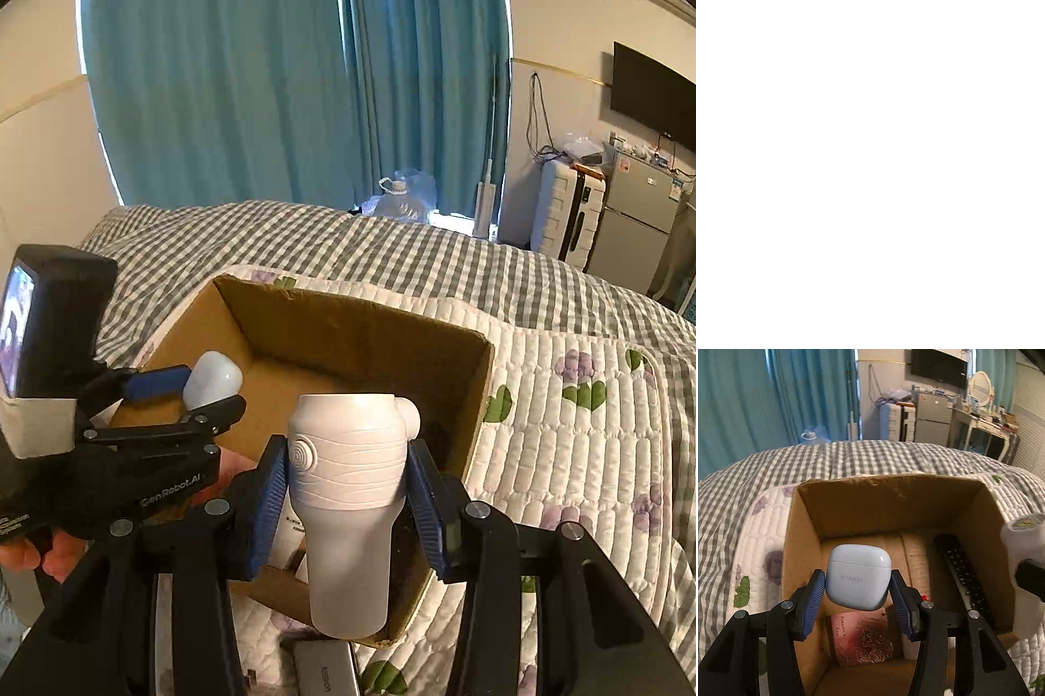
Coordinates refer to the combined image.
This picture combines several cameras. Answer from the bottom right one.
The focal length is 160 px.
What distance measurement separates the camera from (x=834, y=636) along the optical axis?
6.03 inches

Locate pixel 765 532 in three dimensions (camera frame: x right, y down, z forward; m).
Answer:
(-0.158, 0.013, 0.209)

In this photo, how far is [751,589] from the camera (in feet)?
0.52

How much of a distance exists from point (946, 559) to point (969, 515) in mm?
70

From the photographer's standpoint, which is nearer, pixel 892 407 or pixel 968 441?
pixel 892 407

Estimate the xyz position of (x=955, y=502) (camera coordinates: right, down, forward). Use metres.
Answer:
(0.112, -0.027, 0.197)

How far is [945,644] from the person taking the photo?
0.154 ft

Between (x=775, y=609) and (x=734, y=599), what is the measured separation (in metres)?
0.16

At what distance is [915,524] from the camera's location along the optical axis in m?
0.23

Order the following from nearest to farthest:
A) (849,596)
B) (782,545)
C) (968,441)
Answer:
(849,596) → (782,545) → (968,441)

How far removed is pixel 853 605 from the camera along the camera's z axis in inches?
3.96

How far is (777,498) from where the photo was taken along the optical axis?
0.25 metres

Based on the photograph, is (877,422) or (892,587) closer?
(892,587)

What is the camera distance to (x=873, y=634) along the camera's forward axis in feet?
0.52

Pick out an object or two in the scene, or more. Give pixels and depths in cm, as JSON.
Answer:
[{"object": "cardboard box", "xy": [889, 520], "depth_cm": 21.0}]

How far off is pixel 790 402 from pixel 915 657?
2.19m

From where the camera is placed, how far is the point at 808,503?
0.15 meters

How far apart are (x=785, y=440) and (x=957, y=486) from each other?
207.2 centimetres
